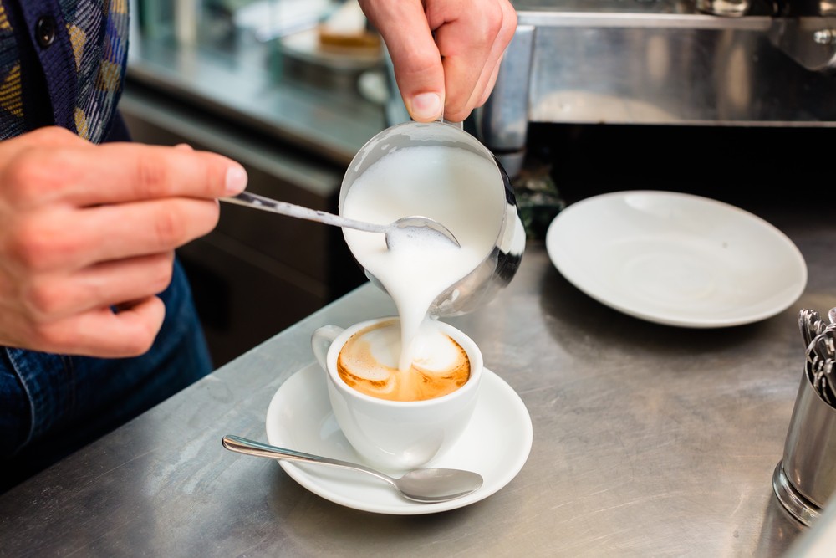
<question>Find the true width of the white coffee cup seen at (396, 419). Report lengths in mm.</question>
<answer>89 mm</answer>
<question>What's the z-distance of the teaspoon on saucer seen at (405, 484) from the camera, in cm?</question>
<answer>70.3 cm</answer>
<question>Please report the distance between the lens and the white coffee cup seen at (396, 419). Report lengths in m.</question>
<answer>0.691 m</answer>
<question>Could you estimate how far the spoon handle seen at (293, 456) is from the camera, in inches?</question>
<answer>27.4 in</answer>
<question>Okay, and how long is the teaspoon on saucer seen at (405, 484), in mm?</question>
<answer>138 mm</answer>
